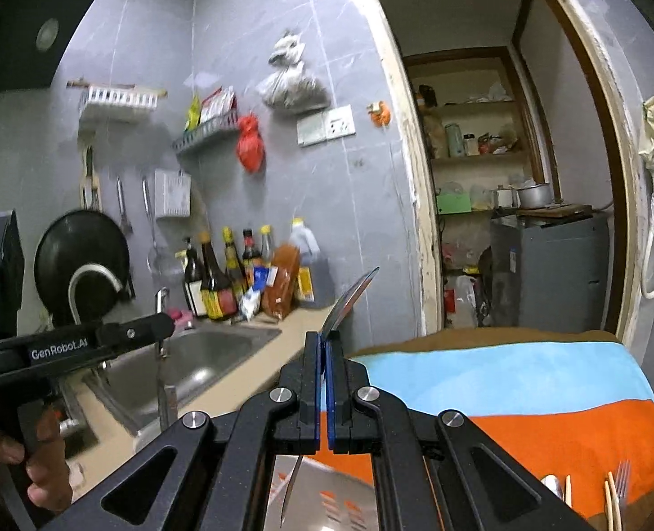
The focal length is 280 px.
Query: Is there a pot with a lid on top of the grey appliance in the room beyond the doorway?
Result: Yes, a silver pot is sitting on top of the grey appliance.
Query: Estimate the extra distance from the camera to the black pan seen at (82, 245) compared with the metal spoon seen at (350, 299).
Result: The black pan seen at (82, 245) is 368 millimeters farther back.
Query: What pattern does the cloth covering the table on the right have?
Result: It has broad bands of brown, light blue and orange.
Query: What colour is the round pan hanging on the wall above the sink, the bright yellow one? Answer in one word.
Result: Black
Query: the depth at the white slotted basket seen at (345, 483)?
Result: 117 millimeters, roughly.
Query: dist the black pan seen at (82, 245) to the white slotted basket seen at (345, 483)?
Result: 751 millimeters
